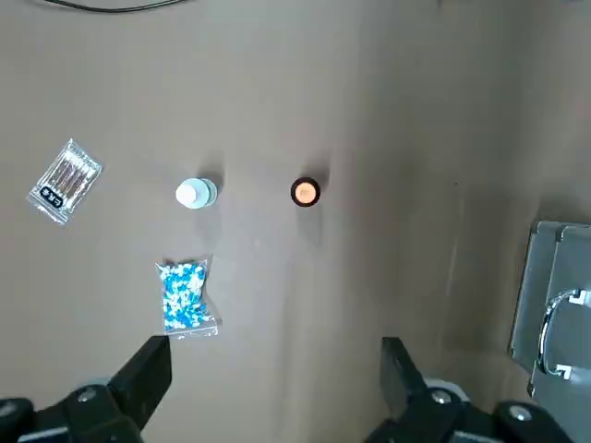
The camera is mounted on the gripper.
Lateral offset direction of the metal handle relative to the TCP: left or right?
right
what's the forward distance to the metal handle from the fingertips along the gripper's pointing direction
0.267 m
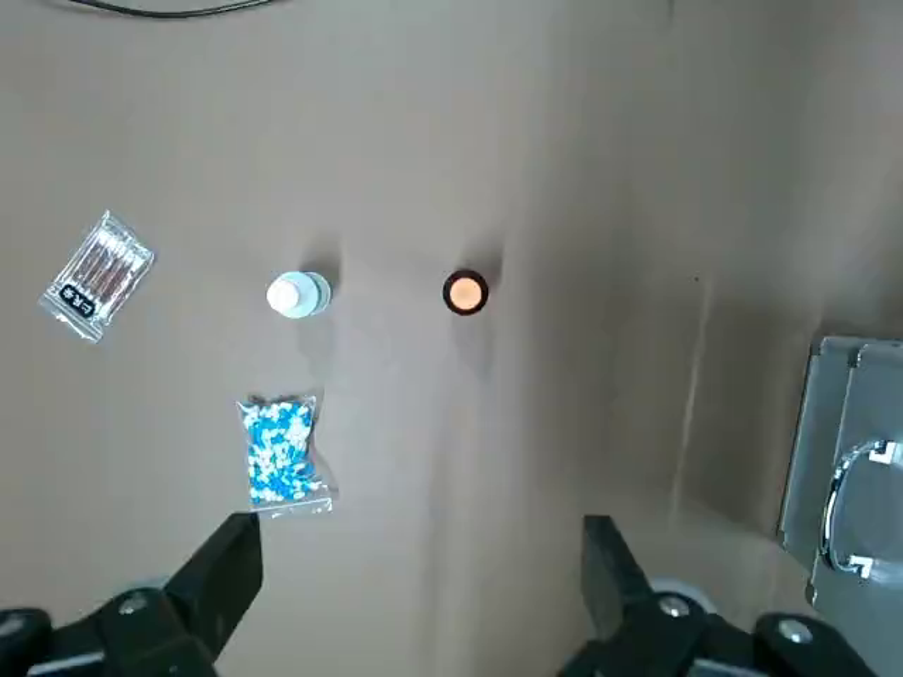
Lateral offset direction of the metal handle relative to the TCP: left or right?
right
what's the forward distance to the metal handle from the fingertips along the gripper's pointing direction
0.266 m
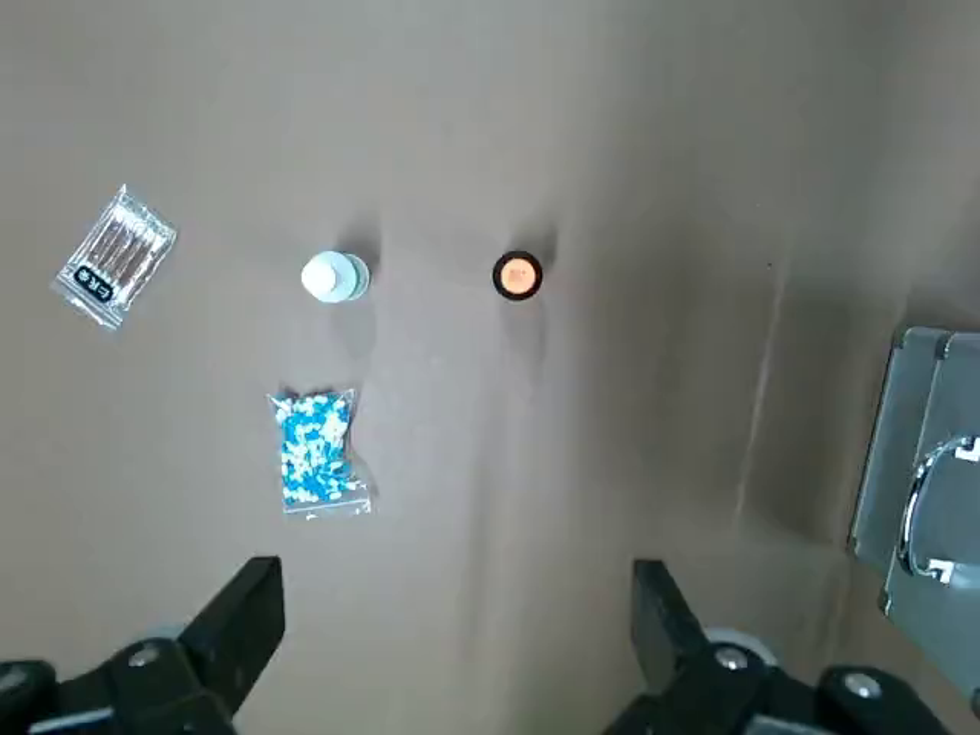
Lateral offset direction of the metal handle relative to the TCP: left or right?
right
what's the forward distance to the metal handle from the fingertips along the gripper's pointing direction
0.271 m
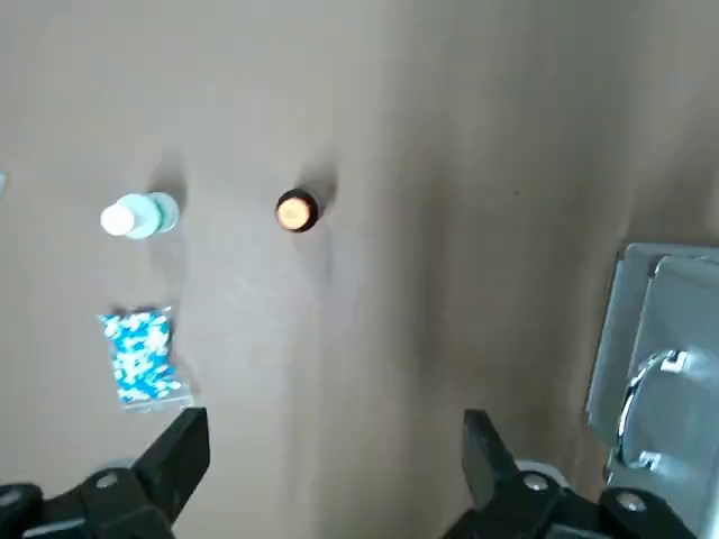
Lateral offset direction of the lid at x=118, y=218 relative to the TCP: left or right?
left
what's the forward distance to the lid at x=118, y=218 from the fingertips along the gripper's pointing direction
0.267 m
